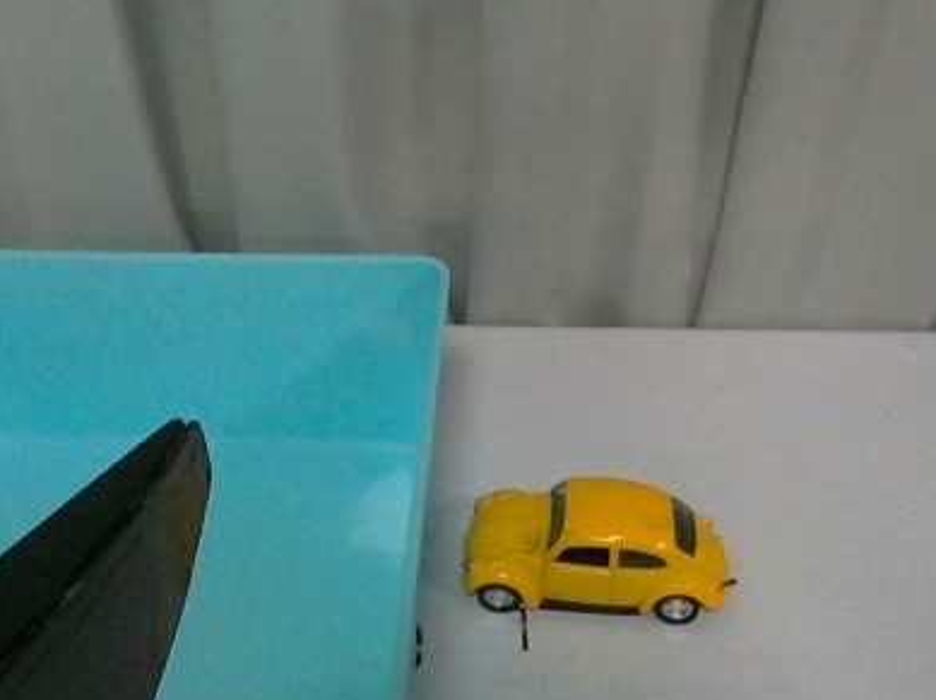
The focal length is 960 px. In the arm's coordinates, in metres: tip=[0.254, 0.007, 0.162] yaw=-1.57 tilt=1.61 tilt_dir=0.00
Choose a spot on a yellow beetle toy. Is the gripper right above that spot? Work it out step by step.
Yellow beetle toy: at (593, 549)
Going straight down, the gripper lands: below the picture
Offset right in the picture ~ 0.035 m
Offset up in the picture ~ 0.186 m
Picture right, in the arm's axes = (cos(yaw), sin(yaw)) = (cos(-1.57), sin(-1.57)) = (0.001, -1.000)
Picture up, in the arm's axes = (-sin(yaw), cos(yaw)) = (1.000, 0.001)
Move = offset right * picture right + offset up * picture up = 0.035 * (0.001, -1.000) + 0.186 * (1.000, 0.001) = (0.186, -0.035) m
Goal = tip + move = (0.254, 0.007) + (0.186, -0.035) = (0.440, -0.028) m
Distance to move = sqrt(0.186**2 + (-0.035)**2) = 0.189 m
Lined up (within 0.02 m)? 0.189 >= 0.02, so no
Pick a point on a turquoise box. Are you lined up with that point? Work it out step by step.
Turquoise box: at (85, 426)
Going straight down, the gripper lands: below the picture
Offset right in the picture ~ -0.196 m
Offset up in the picture ~ 0.280 m
Picture right, in the arm's axes = (cos(yaw), sin(yaw)) = (cos(-1.57), sin(-1.57)) = (0.001, -1.000)
Picture up, in the arm's axes = (-sin(yaw), cos(yaw)) = (1.000, 0.001)
Move = offset right * picture right + offset up * picture up = -0.196 * (0.001, -1.000) + 0.280 * (1.000, 0.001) = (0.280, 0.196) m
Goal = tip + move = (0.254, 0.007) + (0.280, 0.196) = (0.534, 0.203) m
Distance to move = sqrt(0.280**2 + 0.196**2) = 0.342 m
Lined up (within 0.02 m)? 0.342 >= 0.02, so no
